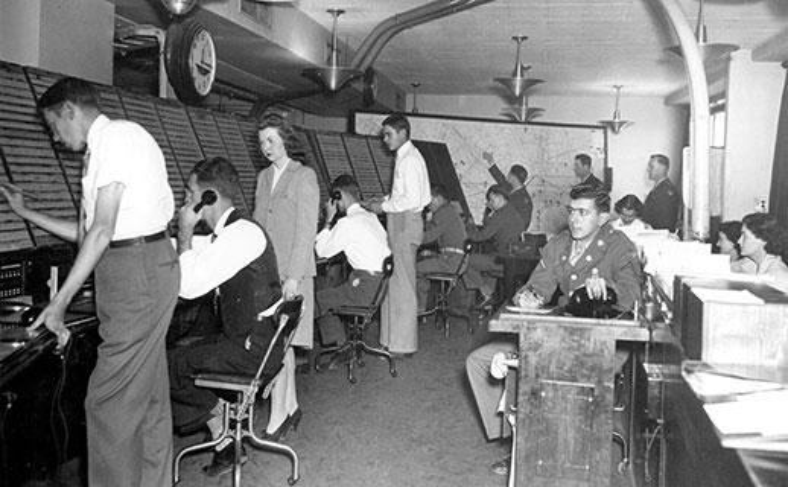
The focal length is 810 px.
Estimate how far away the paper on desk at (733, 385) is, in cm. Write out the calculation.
Edges: (682, 377), (787, 388)
Physical size ≈ 23.4 cm
Size in the image = sqrt((787 - 682)^2 + (388 - 377)^2) = 106 px
Distance = focal length * physical size / size in the image = 810 * 23.4 / 106 = 178.8 cm
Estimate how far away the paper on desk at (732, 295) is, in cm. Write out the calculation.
Edges: (694, 295), (759, 297)
Physical size ≈ 17.6 cm
Size in the image = sqrt((759 - 694)^2 + (297 - 295)^2) = 65 px
Distance = focal length * physical size / size in the image = 810 * 17.6 / 65 = 219.3 cm
